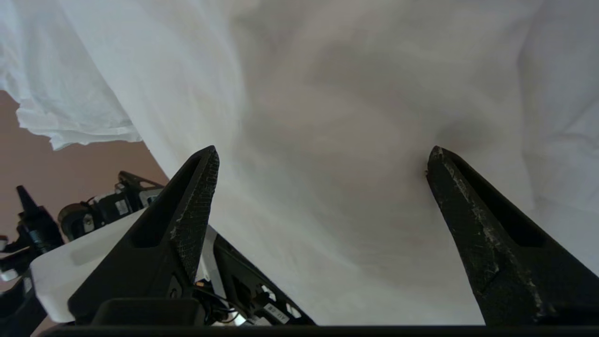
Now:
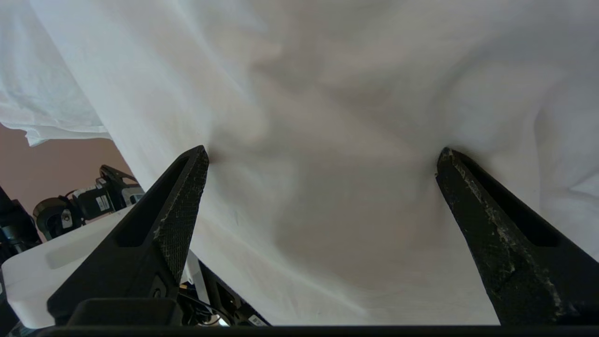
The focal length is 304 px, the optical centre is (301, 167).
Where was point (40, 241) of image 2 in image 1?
[63, 243]
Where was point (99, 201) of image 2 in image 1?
[118, 205]
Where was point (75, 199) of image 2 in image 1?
[95, 204]
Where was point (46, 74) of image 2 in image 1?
[68, 77]
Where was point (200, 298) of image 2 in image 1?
[217, 293]
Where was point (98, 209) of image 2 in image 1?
[117, 213]
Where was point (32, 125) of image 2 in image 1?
[56, 130]
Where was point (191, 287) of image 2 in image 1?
[208, 284]
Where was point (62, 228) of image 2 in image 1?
[84, 231]
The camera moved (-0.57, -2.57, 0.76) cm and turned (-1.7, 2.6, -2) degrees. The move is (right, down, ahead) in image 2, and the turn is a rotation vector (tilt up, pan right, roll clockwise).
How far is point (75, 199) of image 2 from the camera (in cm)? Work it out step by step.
Match in image 1: (95, 204)
Lens distortion: small
With the camera's turn undone = (95, 204) rotated by (1.7, -2.6, 2) degrees = (74, 188)
Disparity in y = 188 − 199 = -11 px
Pixels from centre = 188 − 167 = 21 px
Depth = (focal length × move down − pixels from centre × move ahead) ÷ disparity = (304 × (-2.57) − 21 × 0.76) ÷ (-11) = (-781.28 − 15.96) ÷ (-11) = -797.24 ÷ (-11) = 72.5 cm
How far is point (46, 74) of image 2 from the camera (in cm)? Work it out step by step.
Match in image 1: (68, 77)
Lens distortion: small
With the camera's turn undone = (68, 77) rotated by (1.7, -2.6, 2) degrees = (46, 55)
Disparity in y = 55 − 74 = -19 px
Pixels from centre = 55 − 167 = -112 px
Depth = (focal length × move down − pixels from centre × move ahead) ÷ disparity = (304 × (-2.57) − (-112) × 0.76) ÷ (-19) = (-781.28 − (-85.12)) ÷ (-19) = -696.16 ÷ (-19) = 36.6 cm
